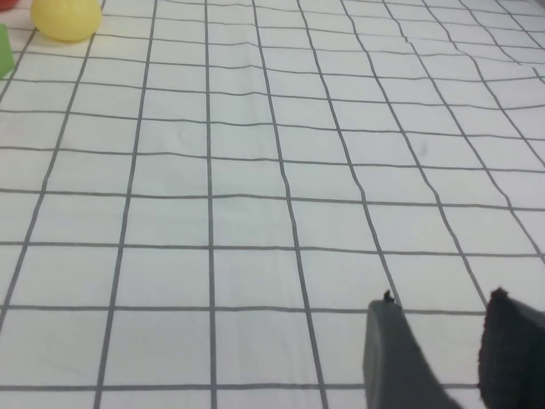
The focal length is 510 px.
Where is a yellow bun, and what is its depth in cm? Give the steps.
Position in the image: (66, 19)
Edges: (32, 20), (101, 20)
Size in the image = 101 - 32 = 69 px
True size ≈ 5.5 cm
Depth = focal length · true size / size in the image = 510 · 5.5 / 69 = 40.7 cm
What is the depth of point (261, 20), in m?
0.512
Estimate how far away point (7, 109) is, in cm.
36.8
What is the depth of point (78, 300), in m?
0.260
